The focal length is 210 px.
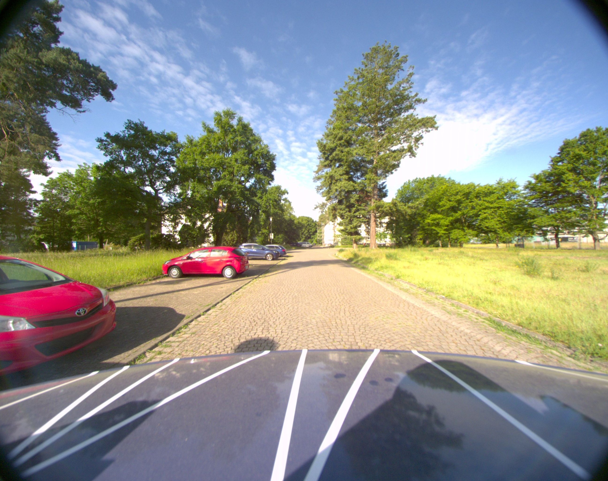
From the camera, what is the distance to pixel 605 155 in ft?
58.0

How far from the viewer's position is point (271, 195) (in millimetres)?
40308

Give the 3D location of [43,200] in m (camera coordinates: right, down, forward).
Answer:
(-44.37, -7.17, 36.27)

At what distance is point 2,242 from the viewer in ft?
111

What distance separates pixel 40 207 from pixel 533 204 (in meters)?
69.7

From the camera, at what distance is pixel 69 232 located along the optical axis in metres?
38.1

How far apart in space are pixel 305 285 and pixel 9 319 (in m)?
6.71

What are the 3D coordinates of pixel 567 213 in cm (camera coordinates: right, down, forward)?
(2712, -302, 2209)

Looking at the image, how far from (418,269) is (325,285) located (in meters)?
5.21

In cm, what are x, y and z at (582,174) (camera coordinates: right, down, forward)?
(2655, -652, 2048)

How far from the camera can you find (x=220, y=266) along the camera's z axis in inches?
381

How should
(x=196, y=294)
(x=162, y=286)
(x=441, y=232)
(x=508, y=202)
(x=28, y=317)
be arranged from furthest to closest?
1. (x=441, y=232)
2. (x=508, y=202)
3. (x=162, y=286)
4. (x=196, y=294)
5. (x=28, y=317)

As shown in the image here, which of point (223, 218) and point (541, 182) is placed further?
point (223, 218)

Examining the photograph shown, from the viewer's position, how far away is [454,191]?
111 ft

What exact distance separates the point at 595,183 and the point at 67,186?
235ft

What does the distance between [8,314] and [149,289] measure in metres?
6.13

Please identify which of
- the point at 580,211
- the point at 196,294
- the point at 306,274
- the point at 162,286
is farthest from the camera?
the point at 580,211

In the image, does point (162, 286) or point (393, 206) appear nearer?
point (162, 286)

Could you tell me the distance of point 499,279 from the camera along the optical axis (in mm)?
8272

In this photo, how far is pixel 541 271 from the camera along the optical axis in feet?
32.9

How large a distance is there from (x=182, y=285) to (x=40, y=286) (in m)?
5.57

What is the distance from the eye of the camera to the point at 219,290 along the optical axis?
811 cm

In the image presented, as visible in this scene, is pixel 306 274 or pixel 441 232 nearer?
pixel 306 274
